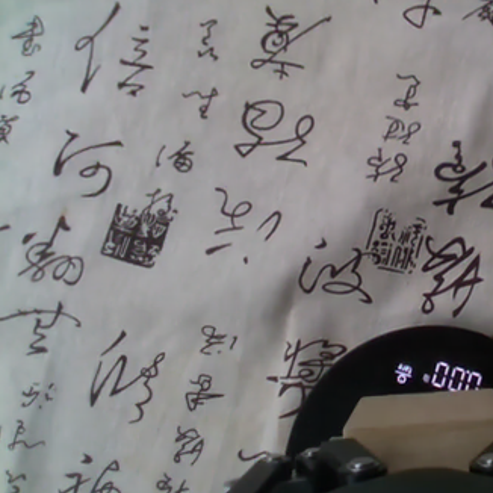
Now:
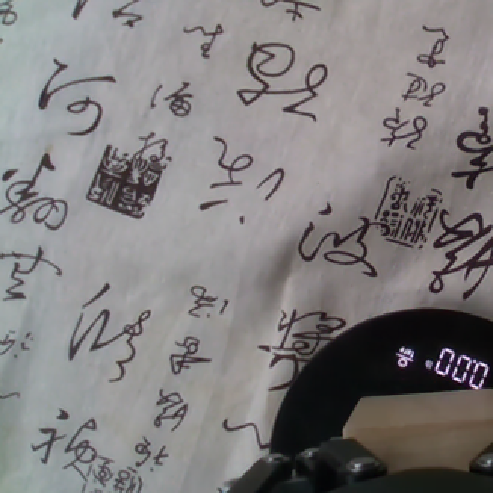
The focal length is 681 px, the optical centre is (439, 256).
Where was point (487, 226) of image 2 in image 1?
[469, 247]
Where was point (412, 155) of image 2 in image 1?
[395, 188]
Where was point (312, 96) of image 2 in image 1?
[302, 143]
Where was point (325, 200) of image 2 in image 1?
[320, 235]
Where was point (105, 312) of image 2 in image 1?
[122, 358]
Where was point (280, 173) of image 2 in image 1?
[277, 215]
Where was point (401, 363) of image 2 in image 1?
[400, 380]
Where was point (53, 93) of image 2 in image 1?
[66, 160]
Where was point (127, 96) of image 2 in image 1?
[134, 157]
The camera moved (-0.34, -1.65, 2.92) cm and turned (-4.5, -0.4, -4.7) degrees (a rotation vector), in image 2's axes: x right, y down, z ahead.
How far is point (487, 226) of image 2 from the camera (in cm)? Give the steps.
In image 1: (469, 247)
Lens distortion: small
Corrected for the turn = (469, 247) rotated by (4.5, 0.4, 4.7) degrees = (477, 196)
Parallax in y = 196 - 226 = -30 px
Pixels from centre = 196 - 256 = -60 px
Depth = (focal length · move down - pixels from centre · move ahead) / parallax = (681 · (-1.65) - (-60) · 2.92) / (-30) = (-1123.65 - (-175.2)) / (-30) = -948.45 / (-30) = 31.6 cm
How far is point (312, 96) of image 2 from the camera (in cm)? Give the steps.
In image 1: (302, 143)
Lens distortion: small
Corrected for the turn = (302, 143) rotated by (4.5, 0.4, 4.7) degrees = (317, 77)
Parallax in y = 77 - 96 = -19 px
Pixels from centre = 77 - 256 = -179 px
Depth = (focal length · move down - pixels from centre · move ahead) / parallax = (681 · (-1.65) - (-179) · 2.92) / (-19) = (-1123.65 - (-522.68)) / (-19) = -600.97 / (-19) = 31.6 cm
